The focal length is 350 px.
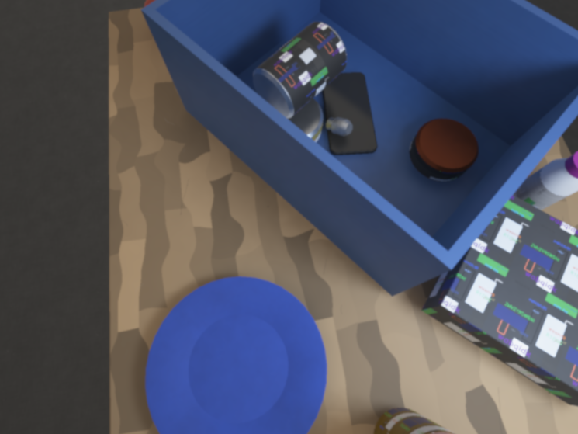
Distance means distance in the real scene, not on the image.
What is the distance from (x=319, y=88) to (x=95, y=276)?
1.205 m

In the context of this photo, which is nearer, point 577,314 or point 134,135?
point 577,314

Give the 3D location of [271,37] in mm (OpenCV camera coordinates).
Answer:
(-28, -282, 545)

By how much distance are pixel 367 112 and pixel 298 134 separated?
0.785 feet

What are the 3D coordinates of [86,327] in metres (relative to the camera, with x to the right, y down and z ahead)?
(-0.718, 0.391, 1.238)

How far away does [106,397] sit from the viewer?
1162 millimetres

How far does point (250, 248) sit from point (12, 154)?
1.543m

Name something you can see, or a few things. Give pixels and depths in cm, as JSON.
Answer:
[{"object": "phone", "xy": [353, 108], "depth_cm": 51.7}, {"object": "plug", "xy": [339, 126], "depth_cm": 47.4}, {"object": "can", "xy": [301, 68], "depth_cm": 42.0}]

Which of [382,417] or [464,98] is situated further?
[464,98]

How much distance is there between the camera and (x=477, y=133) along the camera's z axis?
51.1cm

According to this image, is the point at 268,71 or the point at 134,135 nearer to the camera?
the point at 268,71

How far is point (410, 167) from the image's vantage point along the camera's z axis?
0.492m

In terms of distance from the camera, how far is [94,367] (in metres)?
1.194

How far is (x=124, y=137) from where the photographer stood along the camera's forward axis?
51.3cm

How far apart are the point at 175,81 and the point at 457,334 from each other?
48.0 centimetres

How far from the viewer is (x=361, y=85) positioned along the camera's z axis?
0.531m

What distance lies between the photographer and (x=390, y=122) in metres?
0.518

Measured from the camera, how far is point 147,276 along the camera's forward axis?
443 millimetres
